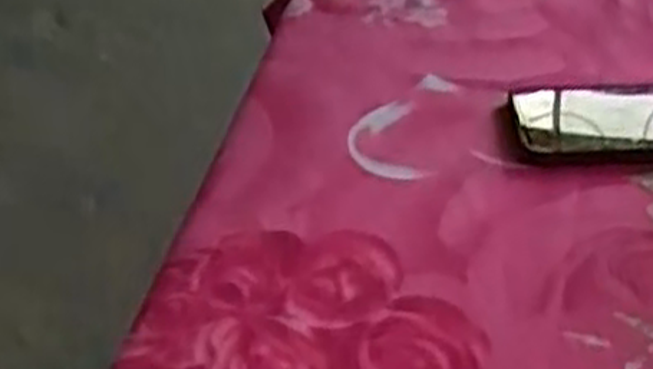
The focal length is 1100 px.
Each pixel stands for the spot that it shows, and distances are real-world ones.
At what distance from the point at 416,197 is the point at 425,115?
0.080 m

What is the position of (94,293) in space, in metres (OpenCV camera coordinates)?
(-0.387, 0.181, 1.832)

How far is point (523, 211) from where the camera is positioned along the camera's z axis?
1.894 ft

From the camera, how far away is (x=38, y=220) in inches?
67.83

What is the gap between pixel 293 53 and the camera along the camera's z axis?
726 millimetres

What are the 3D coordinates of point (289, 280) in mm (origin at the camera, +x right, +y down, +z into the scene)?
(-18, 47, 542)

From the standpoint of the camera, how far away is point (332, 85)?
0.688 meters

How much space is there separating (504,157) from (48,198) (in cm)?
120.3

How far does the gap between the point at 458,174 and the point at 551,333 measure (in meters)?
0.129

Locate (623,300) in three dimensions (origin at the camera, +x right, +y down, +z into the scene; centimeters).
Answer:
(14.0, 5.5, 51.9)

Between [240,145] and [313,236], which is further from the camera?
[240,145]

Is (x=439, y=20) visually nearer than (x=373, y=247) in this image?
No

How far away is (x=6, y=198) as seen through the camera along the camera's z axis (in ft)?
5.542

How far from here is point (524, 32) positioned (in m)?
0.722

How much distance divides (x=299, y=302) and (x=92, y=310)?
138.9cm

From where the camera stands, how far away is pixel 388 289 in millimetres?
536

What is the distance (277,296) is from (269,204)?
72 millimetres

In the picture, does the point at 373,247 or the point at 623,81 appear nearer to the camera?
the point at 373,247

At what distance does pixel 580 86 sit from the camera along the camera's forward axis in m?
0.676

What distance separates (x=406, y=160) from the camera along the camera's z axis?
2.024ft

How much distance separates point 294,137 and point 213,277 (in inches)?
4.79

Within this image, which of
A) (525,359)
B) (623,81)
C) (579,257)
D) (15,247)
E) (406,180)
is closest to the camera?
(525,359)

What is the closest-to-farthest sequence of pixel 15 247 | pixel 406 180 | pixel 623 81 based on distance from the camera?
pixel 406 180
pixel 623 81
pixel 15 247
